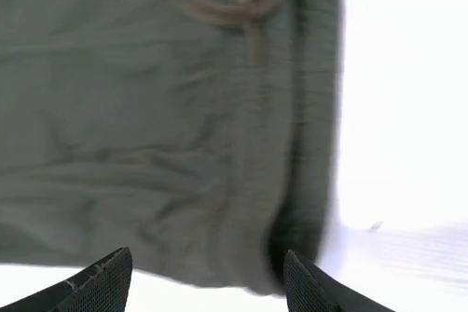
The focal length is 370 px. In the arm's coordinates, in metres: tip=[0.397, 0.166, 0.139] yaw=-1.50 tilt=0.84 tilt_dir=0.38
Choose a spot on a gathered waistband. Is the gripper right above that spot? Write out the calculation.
Gathered waistband: pixel (287, 176)
Where the gripper would land: (260, 228)
Gap right in the picture ≈ 0.013 m
Gap up in the picture ≈ 0.033 m
Picture right, in the arm's axes = (cos(yaw), sin(yaw)) = (cos(-1.50), sin(-1.50)) = (0.071, -0.997)
Picture up, in the arm's axes = (-sin(yaw), cos(yaw)) = (0.997, 0.071)
Move = gap right × picture right + gap up × picture up = 0.013 × (0.071, -0.997) + 0.033 × (0.997, 0.071) = (0.034, -0.011) m
Target = tip + move = (0.397, 0.166) + (0.034, -0.011) = (0.431, 0.155) m
Distance to move = √(0.034² + (-0.011)²) = 0.036 m
Lined up (within 0.02 m)? 0.036 ≥ 0.02, so no
